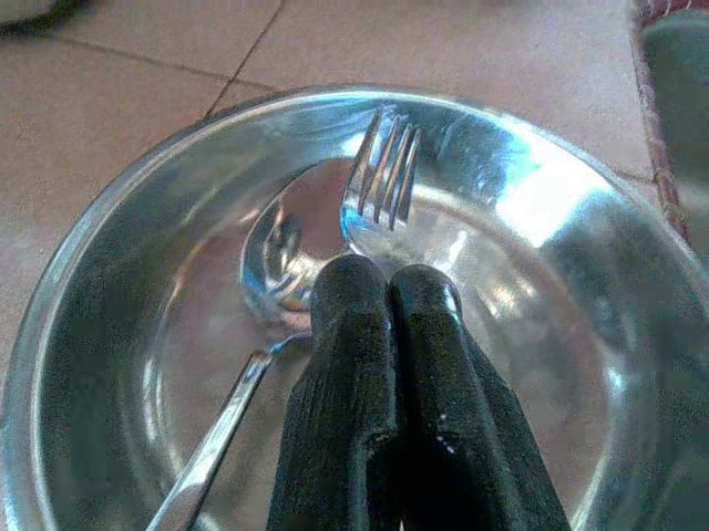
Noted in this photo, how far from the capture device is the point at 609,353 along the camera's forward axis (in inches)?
5.56

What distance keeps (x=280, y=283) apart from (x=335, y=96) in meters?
0.067

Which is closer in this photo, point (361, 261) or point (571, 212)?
point (361, 261)

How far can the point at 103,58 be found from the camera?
0.650ft

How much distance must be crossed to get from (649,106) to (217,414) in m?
0.239

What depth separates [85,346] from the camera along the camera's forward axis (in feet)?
0.375

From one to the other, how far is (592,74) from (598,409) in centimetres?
17.7

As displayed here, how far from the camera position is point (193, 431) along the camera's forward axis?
12.1cm

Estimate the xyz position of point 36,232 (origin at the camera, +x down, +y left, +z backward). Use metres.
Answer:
(-0.011, 0.106, -0.145)

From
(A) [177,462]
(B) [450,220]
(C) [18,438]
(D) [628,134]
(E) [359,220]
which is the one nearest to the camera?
(C) [18,438]

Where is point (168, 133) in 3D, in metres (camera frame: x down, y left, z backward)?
(-0.053, 0.076, -0.176)

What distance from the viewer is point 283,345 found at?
0.436ft

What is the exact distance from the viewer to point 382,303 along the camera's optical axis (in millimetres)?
82

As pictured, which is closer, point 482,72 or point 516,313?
point 516,313

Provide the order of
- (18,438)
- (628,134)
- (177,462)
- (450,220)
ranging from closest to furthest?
(18,438) → (177,462) → (450,220) → (628,134)

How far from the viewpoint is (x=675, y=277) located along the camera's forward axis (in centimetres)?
13.1

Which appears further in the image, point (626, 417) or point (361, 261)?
point (626, 417)

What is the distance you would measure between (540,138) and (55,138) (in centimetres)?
18.2

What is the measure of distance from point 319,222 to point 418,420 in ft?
0.289

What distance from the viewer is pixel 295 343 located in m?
0.132

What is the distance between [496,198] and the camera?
0.162 m

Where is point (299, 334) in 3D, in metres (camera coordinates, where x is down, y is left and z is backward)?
(0.020, 0.017, -0.132)

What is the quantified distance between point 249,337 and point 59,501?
0.059m
